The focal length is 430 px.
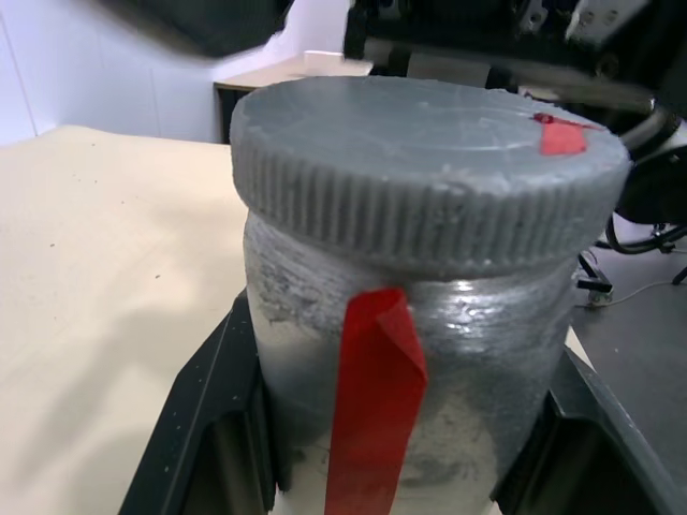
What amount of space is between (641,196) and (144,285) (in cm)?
38.1

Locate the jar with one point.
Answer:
[419,355]

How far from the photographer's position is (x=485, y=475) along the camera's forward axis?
0.061m

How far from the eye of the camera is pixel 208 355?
66mm

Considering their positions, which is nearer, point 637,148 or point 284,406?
point 284,406

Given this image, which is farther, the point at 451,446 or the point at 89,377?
the point at 89,377

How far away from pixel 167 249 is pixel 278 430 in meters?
0.390

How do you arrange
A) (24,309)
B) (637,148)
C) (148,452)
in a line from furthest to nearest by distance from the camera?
(24,309), (637,148), (148,452)

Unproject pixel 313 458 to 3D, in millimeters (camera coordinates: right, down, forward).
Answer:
(-4, 29, 61)

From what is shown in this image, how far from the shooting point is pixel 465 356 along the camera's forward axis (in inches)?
2.11

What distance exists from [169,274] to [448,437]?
368mm

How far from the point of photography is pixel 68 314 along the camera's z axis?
1.078 feet

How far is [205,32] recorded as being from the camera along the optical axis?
82mm

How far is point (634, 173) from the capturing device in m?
0.260

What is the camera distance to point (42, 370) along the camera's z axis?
0.282 meters

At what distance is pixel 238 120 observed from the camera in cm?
5.9

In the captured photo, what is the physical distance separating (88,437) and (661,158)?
37.4 cm

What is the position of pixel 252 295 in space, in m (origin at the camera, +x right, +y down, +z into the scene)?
(-0.013, 0.005, 0.060)
